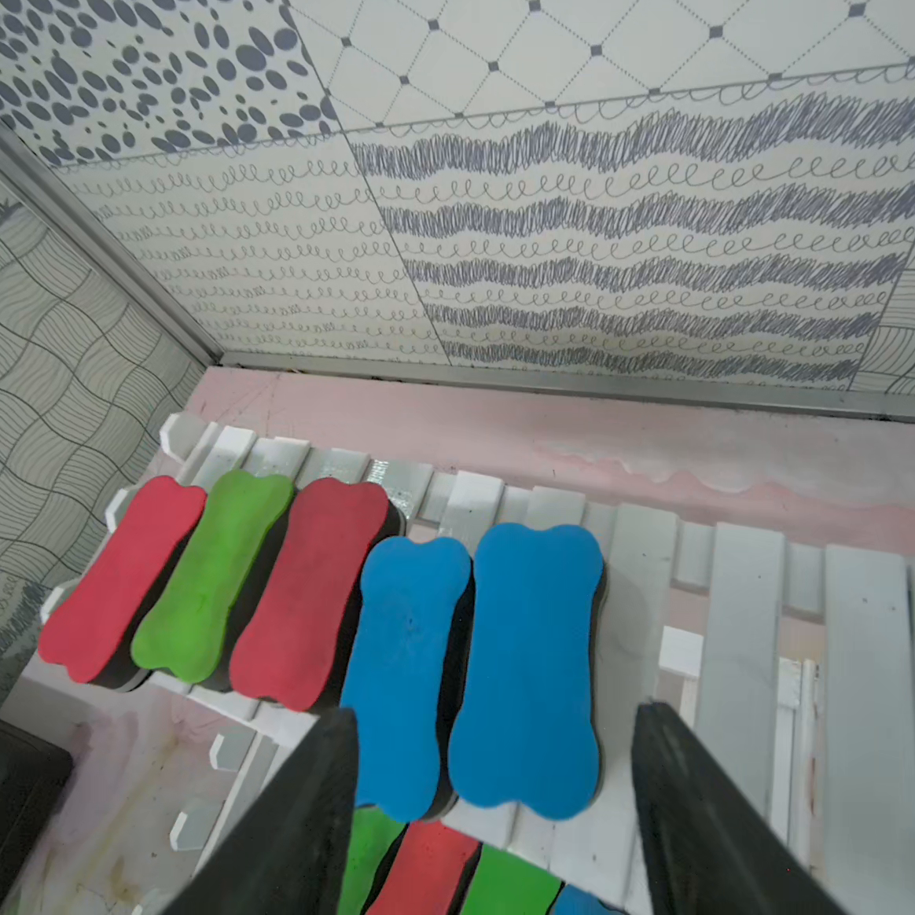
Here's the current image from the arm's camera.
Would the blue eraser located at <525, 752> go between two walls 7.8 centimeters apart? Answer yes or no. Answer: Yes
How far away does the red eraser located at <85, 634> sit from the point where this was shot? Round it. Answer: 19 centimeters
